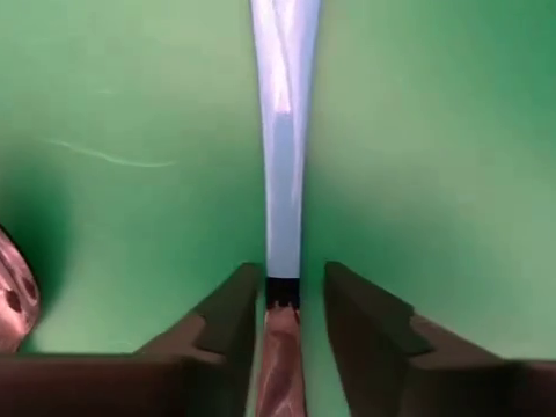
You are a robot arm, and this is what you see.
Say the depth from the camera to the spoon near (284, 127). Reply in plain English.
Seen from the camera, the spoon near (284, 127) lies at a depth of 0.10 m.
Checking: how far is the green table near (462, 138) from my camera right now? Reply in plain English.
Seen from the camera, the green table near (462, 138) lies at a depth of 0.11 m.
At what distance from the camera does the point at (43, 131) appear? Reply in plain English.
From the look of it, the point at (43, 131) is 0.10 m from the camera.
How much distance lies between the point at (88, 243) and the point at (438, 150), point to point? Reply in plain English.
The point at (88, 243) and the point at (438, 150) are 0.10 m apart.
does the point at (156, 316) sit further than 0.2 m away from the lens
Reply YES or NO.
NO
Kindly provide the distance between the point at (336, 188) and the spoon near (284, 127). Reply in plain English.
The estimated distance from the spoon near (284, 127) to the point at (336, 188) is 0.02 m.
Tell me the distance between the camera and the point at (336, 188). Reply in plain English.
From the lens, the point at (336, 188) is about 0.11 m away.
